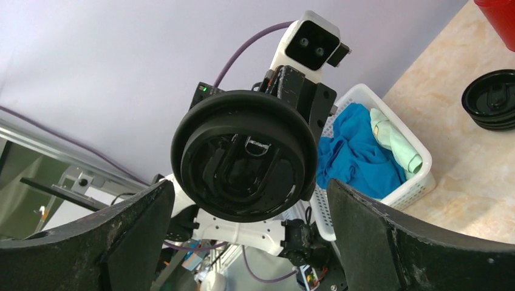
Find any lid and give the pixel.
(244, 155)
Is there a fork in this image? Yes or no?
no
